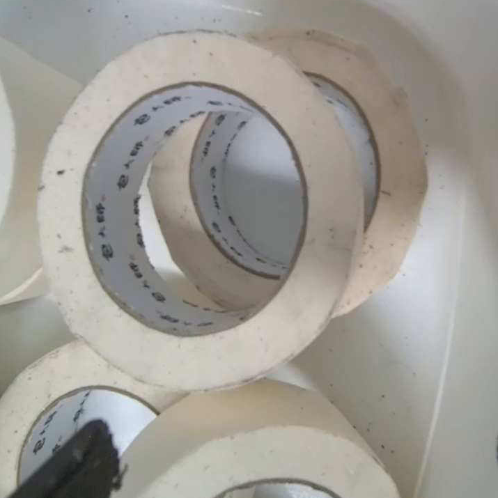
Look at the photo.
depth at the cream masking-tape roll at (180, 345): 15.8 cm
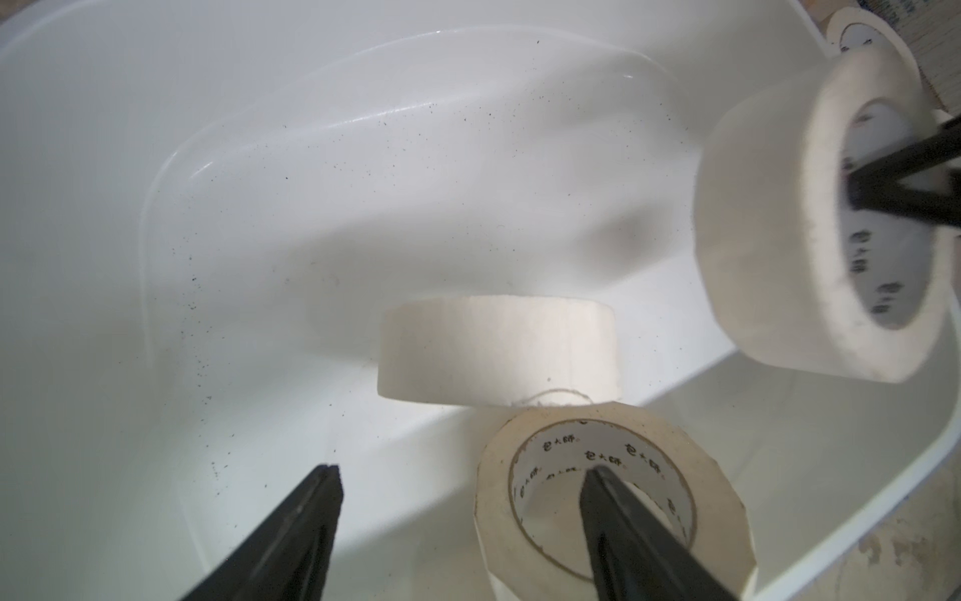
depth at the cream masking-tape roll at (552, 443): 19.1 cm
